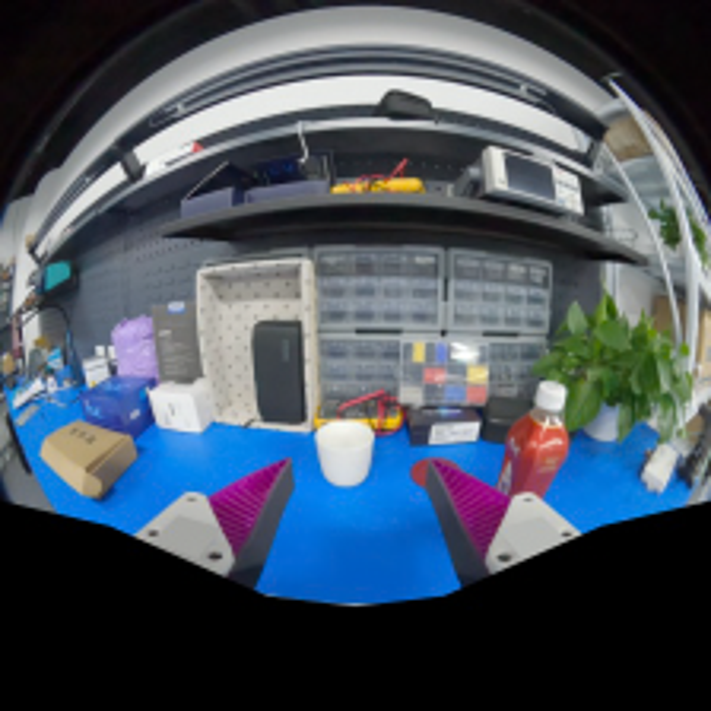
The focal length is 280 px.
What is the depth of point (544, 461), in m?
0.18
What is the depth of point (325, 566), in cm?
25.1
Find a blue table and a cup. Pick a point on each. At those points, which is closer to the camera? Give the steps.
Blue table: pixel (350, 541), depth ≈ 29.4 cm
Cup: pixel (344, 452), depth ≈ 36.4 cm
Comparison: 29.4 < 36.4
Closer to the camera: blue table
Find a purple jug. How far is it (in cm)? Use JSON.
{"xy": [134, 347], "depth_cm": 56.5}
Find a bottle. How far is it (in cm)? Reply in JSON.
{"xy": [538, 442], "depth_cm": 18.2}
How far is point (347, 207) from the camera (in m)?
0.44
